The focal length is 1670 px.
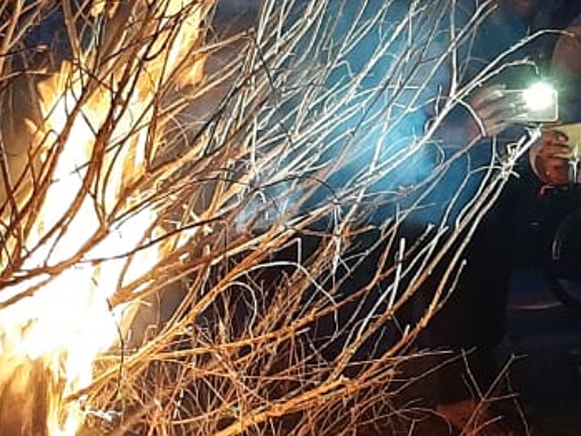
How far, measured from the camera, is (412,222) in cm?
602

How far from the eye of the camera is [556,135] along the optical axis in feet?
15.8

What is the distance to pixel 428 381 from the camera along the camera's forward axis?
5.76m

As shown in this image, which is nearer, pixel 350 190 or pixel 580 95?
pixel 350 190

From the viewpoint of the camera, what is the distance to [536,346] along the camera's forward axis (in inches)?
291

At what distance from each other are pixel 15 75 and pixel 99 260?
0.50 m

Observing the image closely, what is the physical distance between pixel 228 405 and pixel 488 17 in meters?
2.04

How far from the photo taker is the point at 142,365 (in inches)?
149

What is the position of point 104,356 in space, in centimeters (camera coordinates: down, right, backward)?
(31, -42, -374)

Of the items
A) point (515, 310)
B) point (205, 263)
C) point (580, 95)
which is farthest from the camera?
point (515, 310)

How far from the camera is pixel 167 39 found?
332 cm

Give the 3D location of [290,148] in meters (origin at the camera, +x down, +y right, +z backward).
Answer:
(-0.15, 0.00, -3.69)

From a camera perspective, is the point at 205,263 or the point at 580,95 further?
the point at 580,95

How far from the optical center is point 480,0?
16.7ft

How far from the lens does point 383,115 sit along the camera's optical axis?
3.71 meters

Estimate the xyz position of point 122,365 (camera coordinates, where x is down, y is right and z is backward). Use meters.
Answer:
(0.30, -0.34, -3.35)

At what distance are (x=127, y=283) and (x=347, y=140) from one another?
66 cm

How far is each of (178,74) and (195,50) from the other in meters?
0.07

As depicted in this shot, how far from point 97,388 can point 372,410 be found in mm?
1727

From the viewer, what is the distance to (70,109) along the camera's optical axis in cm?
334

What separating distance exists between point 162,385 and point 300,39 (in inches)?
34.6

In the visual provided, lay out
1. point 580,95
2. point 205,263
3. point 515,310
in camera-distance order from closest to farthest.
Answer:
point 205,263
point 580,95
point 515,310
